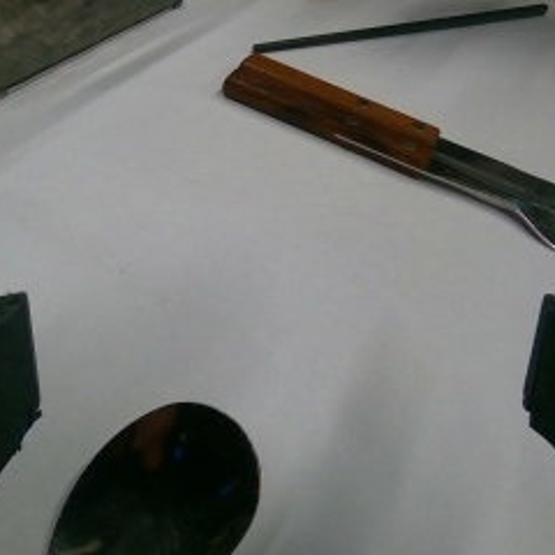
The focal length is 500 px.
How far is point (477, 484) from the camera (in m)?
0.133
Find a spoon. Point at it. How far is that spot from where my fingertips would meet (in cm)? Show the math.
Where the fingertips would meet: pixel (278, 310), depth: about 11.4 cm
Spoon: pixel (163, 479), depth: about 10.9 cm
Ahead = object depth - fingertip depth = 10.9 - 11.4 = -0.5 cm
Right of the fingertips: about -2.5 cm
Down from the fingertips: about 3.6 cm
Straight-line distance = sqrt(ahead^2 + right^2 + down^2) = sqrt((-0.5)^2 + (-2.5)^2 + 3.6^2) = 4.4 cm
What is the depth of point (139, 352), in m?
0.146
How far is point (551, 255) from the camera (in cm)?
19.4
